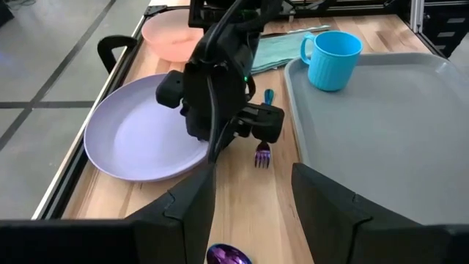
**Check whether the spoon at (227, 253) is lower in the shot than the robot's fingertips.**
yes

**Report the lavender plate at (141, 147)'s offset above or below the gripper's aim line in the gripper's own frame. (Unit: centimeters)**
11 cm down

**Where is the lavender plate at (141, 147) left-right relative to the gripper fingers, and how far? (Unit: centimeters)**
18 cm to the left

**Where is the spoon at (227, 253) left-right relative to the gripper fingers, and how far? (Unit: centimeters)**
2 cm to the left

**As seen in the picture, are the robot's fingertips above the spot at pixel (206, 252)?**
yes

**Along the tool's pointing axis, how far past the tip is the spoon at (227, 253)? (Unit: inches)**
around 5 in

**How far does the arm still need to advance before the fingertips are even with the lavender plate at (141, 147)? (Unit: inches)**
around 11 in

